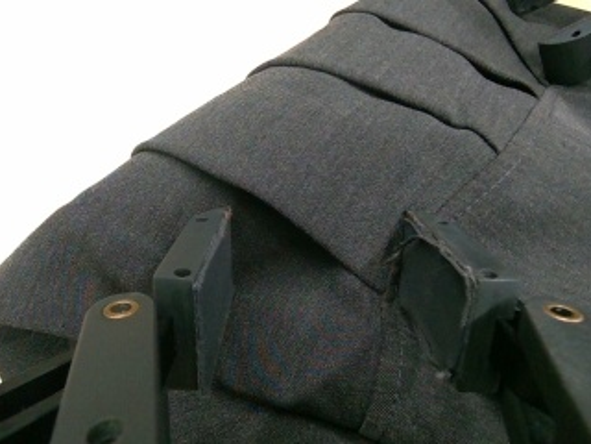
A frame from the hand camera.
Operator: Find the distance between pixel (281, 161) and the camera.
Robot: Approx. 120 mm.
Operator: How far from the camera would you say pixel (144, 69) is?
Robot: Approx. 178 mm.
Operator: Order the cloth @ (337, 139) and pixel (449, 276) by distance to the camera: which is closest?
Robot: Pixel (449, 276).
